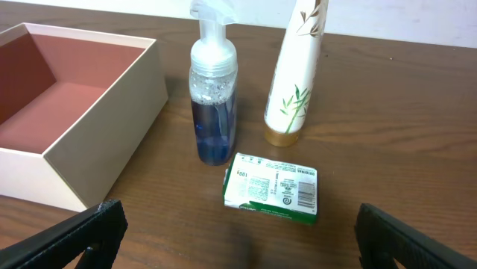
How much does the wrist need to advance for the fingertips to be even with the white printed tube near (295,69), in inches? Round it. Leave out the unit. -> 6
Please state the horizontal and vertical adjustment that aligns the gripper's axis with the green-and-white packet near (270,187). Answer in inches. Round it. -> right 1, down 3
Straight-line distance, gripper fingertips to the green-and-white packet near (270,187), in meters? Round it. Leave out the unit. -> 0.14
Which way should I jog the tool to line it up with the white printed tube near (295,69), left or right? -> right
